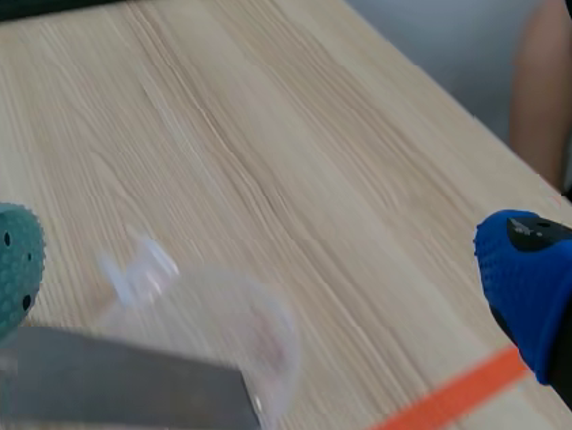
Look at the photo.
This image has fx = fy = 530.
(1) Pick the nearer of the spot at [71, 310] and the spot at [564, 153]. Answer in a sentence.
Solution: The spot at [71, 310] is closer to the camera.
(2) what is distance between the spot at [19, 29] and the spot at [404, 278]
Answer in a sentence.
Solution: I'd say 437 millimetres.
(3) ok so the spot at [404, 278] and the spot at [472, 52], which one is further away from the camera in this shot
Answer in a sentence.
Solution: I think the spot at [472, 52].
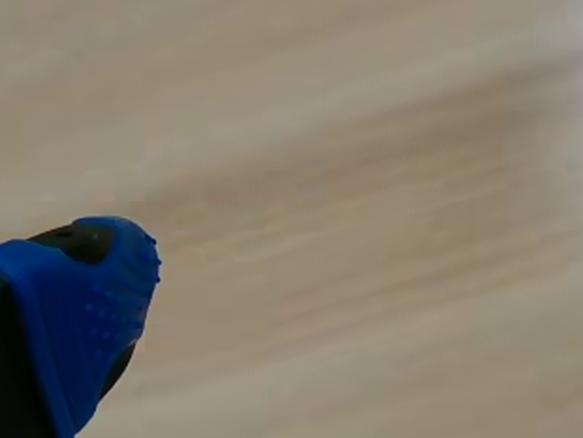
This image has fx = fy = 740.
(4) Pick the nearer of the spot at [204, 175] and the spot at [343, 391]. Answer in a sentence.
Solution: The spot at [343, 391] is closer to the camera.
(5) what is distance between the spot at [219, 290] and the spot at [343, 391]
Answer in a sentence.
Solution: I'd say 61 millimetres.
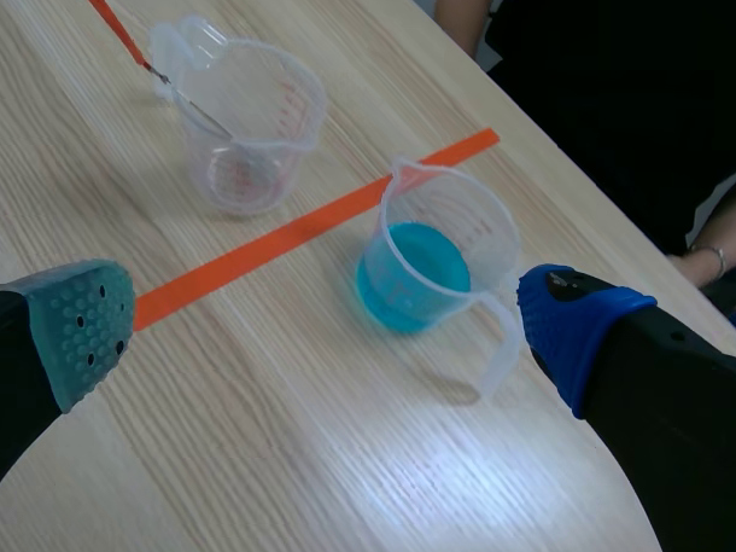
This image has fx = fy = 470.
(6) Pick the nearer of the spot at [7, 91] and the spot at [562, 207]. Answer in a sentence.
Solution: The spot at [7, 91] is closer to the camera.
(7) what is distance between the blue cup at [427, 255] and the spot at [69, 210]
Answer in a sentence.
Solution: I'd say 245 millimetres.
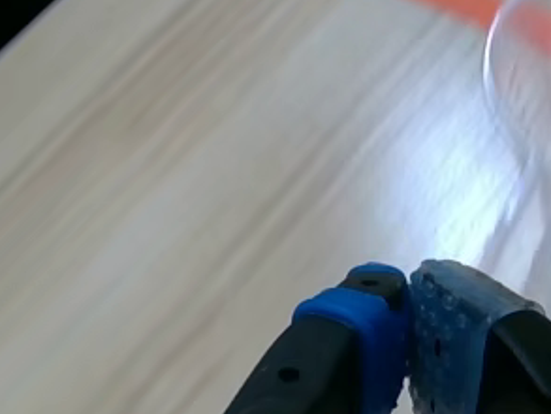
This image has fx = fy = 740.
(8) Pick the nearer of the spot at [488, 253] and the spot at [89, 85]. Answer in a sentence.
Solution: The spot at [488, 253] is closer to the camera.
(9) what is distance between the spot at [281, 254] and the spot at [89, 85]
Answer in a sentence.
Solution: I'd say 153 millimetres.
